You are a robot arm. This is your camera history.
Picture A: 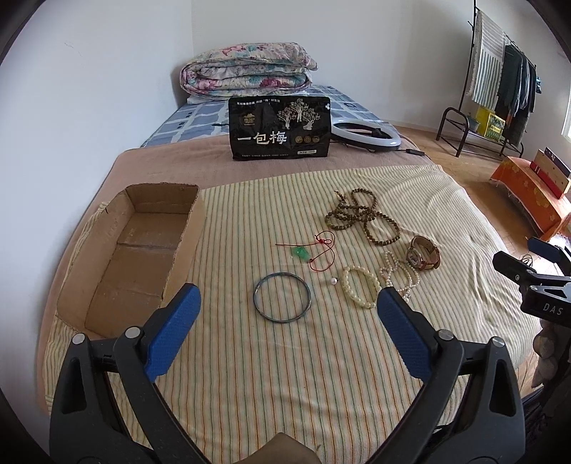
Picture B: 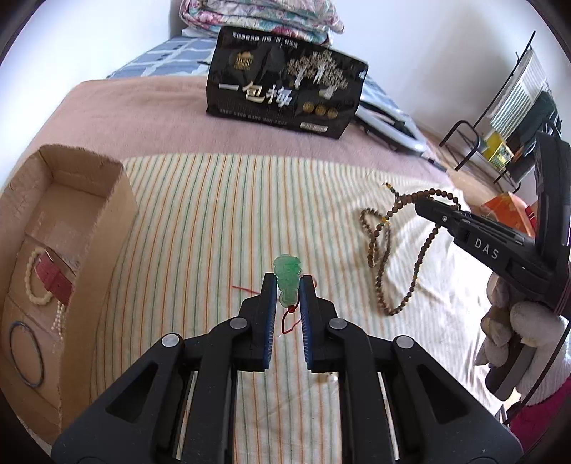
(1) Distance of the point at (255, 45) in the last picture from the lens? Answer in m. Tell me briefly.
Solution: It's roughly 0.233 m from the lens.
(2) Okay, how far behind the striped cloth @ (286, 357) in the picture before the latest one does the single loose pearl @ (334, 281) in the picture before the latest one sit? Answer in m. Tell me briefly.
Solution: Depth difference is 0.064 m.
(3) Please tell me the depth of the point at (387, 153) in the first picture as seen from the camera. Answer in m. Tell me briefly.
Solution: The camera is 0.560 m from the point at (387, 153) in the first picture.
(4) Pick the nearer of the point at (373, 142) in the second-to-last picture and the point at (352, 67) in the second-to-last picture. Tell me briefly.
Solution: That would be the point at (373, 142) in the second-to-last picture.
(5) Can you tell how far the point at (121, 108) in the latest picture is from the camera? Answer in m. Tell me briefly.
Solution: Looks like 0.265 m.
